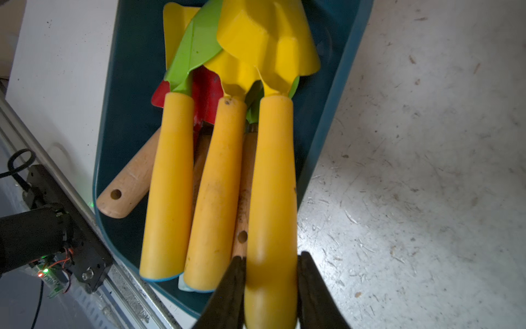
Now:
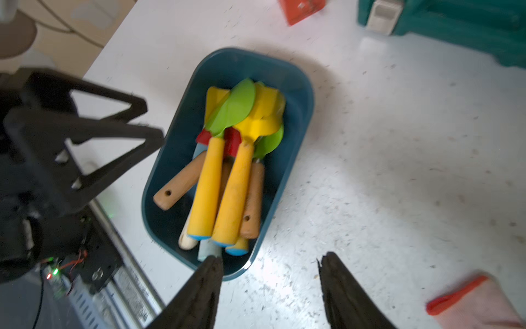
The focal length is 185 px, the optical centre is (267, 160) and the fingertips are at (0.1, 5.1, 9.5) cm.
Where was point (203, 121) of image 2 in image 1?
[165, 62]
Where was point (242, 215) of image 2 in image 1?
[233, 233]
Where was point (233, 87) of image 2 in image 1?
[205, 2]
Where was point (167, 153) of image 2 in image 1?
[116, 126]
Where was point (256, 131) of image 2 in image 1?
[248, 73]
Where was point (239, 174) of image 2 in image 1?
[220, 161]
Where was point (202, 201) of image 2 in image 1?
[159, 218]
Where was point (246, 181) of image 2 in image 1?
[235, 172]
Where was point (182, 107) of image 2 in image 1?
[117, 52]
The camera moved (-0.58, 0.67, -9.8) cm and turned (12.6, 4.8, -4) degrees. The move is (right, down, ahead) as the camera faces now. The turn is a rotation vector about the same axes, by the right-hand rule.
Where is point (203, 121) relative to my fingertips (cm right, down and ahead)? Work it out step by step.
In image 1: (165, 62)
Lens distortion: small
Corrected for the turn = (165, 62) rotated by (-12.6, -4.8, 4) degrees = (160, 99)
Disparity in x = 160 - 203 = -43 px
Pixels from centre = 160 - 267 = -107 px
Depth = (focal length * move right - pixels from centre * move ahead) / disparity = (185 * (-0.58) - (-107) * (-9.8)) / (-43) = (-107.3 - 1048.6) / (-43) = -1155.9 / (-43) = 26.9 cm
Right of the camera ~ -9.3 cm
Down from the camera ~ -5.4 cm
Offset = (right, down, depth) - fingertips = (-9.3, -5.4, 26.9) - (0.1, 5.1, 9.5) = (-9.4, -10.5, 17.4) cm
Between the fingers? no
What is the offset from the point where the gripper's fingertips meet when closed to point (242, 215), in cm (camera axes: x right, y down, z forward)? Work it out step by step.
In image 1: (233, 233)
Lens distortion: small
Corrected for the turn = (233, 233) rotated by (-12.6, -4.8, 4) degrees = (204, 284)
Disparity in y = 284 - 215 = 69 px
Pixels from centre = 284 - 160 = 124 px
Depth = (focal length * move down - pixels from centre * move ahead) / disparity = (185 * 0.67 - 124 * (-9.8)) / 69 = (123.95 - (-1215.2)) / 69 = 1339.15 / 69 = 19.4 cm
Right of the camera ~ -2.6 cm
Down from the camera ~ 5.4 cm
Offset = (right, down, depth) - fingertips = (-2.6, 5.4, 19.4) - (0.1, 5.1, 9.5) = (-2.7, 0.3, 9.9) cm
Between the fingers? no
